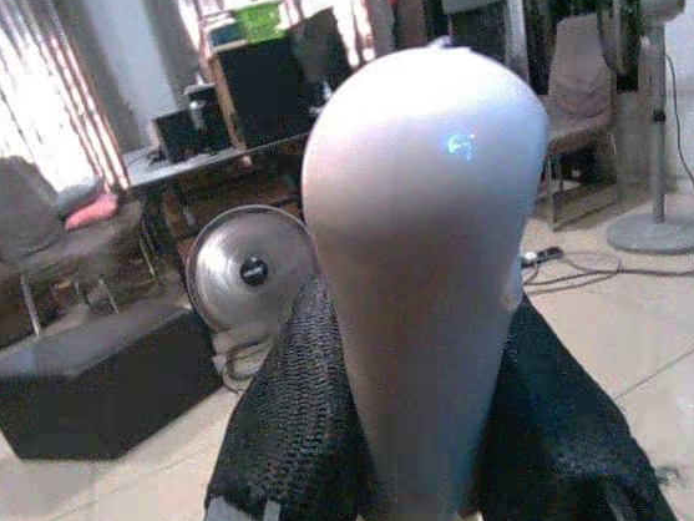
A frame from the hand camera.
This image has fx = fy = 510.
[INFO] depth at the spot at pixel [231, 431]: 6.8 cm
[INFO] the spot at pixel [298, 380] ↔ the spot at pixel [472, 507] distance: 3.4 cm
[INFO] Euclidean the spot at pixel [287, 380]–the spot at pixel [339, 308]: 1.5 cm
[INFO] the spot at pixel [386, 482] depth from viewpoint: 6.4 cm
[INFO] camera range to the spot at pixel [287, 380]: 6.5 cm
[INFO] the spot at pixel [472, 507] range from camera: 7.4 cm
